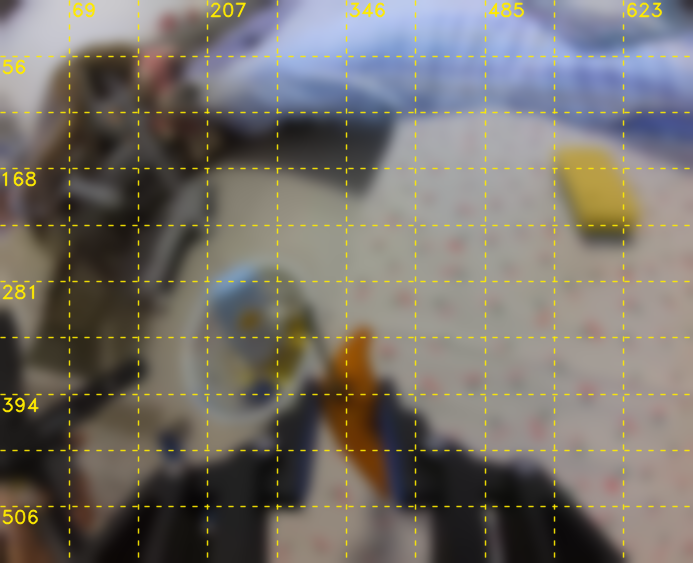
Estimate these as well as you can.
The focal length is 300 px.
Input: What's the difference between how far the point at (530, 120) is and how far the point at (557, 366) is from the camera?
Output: 11.8 cm
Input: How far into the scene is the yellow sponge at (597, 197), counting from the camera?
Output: 16.9 cm
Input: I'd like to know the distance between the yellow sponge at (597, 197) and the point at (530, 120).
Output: 16.8 cm
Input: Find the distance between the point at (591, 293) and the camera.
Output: 16.9 cm
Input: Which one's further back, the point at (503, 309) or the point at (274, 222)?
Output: the point at (274, 222)
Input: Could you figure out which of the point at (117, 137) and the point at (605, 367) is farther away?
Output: the point at (117, 137)
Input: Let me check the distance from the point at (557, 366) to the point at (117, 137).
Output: 120.2 cm
